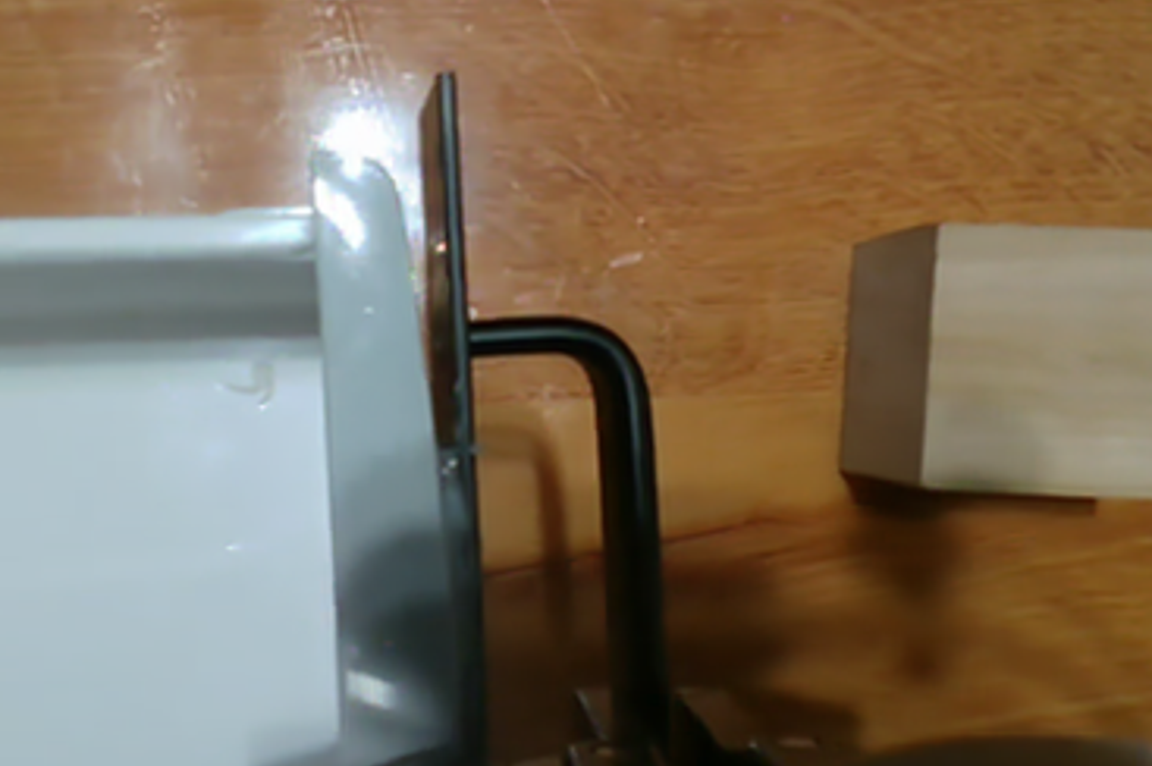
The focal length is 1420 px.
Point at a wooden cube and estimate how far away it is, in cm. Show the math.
Position in the image: (1028, 328)
Edges: (1021, 490), (1032, 227)
Apparent size = sqrt((1032 - 1021)**2 + (490 - 227)**2) = 263 px
Actual size ~ 5.7 cm
Distance from the camera = focal length * actual size / apparent size = 1420 * 5.7 / 263 = 30.8 cm
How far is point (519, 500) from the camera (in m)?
0.363
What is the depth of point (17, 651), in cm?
25.6
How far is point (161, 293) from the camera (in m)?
0.248
